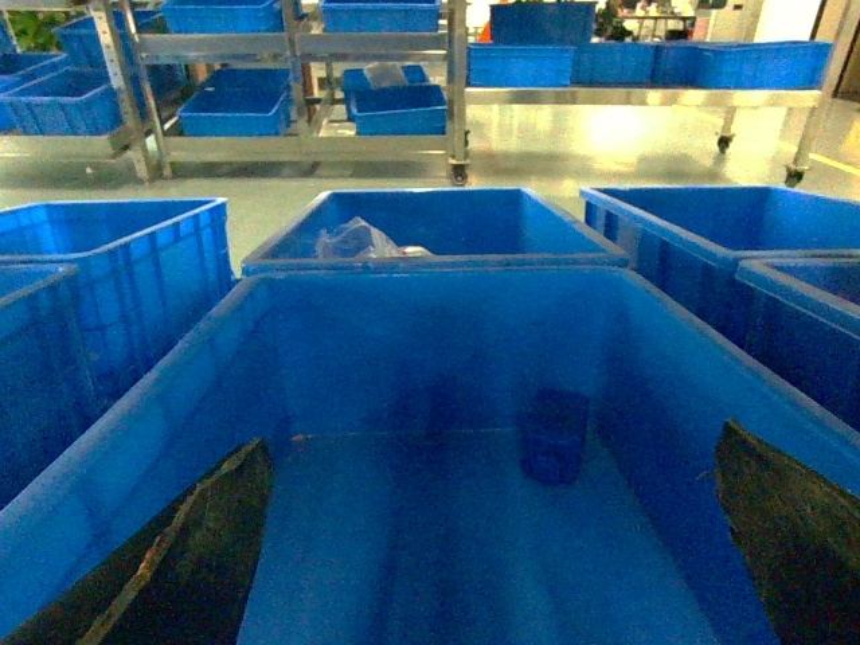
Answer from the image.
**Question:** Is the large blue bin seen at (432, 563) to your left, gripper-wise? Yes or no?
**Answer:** Yes.

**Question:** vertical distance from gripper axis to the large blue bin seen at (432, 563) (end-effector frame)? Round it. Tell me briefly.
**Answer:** Shift 10 inches down to line up.

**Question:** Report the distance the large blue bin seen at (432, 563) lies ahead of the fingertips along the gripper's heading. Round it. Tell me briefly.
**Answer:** About 7 inches, forward only.

